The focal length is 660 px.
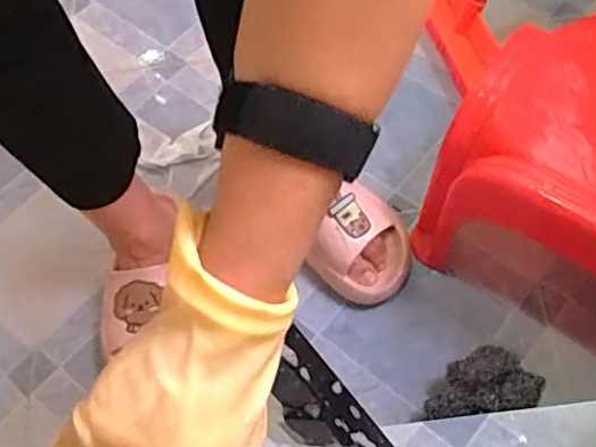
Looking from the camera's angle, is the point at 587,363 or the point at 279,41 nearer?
the point at 279,41

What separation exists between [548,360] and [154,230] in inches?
18.43

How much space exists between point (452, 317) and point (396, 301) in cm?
7.0

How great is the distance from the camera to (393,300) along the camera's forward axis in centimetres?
77.4

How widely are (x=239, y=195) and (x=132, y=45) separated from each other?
0.864 m

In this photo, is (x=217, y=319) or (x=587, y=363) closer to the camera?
(x=217, y=319)

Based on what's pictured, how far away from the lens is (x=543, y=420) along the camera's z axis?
0.528 m

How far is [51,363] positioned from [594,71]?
68.8 centimetres

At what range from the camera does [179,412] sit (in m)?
0.265

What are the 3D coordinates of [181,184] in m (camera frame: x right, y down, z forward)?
(-0.151, -0.050, 0.909)

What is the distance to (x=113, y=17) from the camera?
107.3cm

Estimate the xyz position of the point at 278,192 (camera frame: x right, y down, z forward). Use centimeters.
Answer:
(-0.6, -1.2, 26.3)

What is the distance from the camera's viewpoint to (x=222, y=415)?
0.902 feet

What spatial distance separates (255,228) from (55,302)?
2.095 feet

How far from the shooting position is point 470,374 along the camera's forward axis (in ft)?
2.222

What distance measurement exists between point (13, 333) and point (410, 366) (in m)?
0.479

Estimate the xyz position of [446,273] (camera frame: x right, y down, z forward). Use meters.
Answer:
(0.185, 0.062, 0.792)

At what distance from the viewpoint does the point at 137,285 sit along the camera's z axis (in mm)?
740

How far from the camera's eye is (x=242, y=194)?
0.265 meters

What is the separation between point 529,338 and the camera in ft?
2.408
